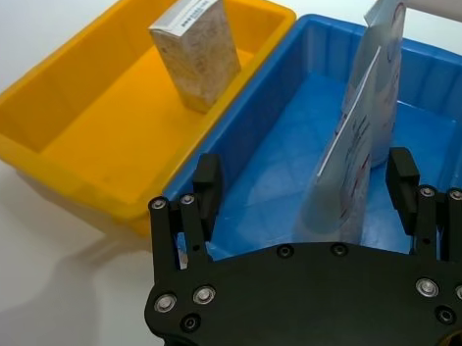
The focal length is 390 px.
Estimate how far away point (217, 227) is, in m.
0.316
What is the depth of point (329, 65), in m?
0.393
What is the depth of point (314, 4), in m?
0.486
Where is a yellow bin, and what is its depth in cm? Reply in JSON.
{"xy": [72, 132], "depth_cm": 37.7}
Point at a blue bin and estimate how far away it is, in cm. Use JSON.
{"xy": [268, 152], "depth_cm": 35.5}
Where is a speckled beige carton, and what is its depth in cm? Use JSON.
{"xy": [197, 49], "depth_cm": 30.9}
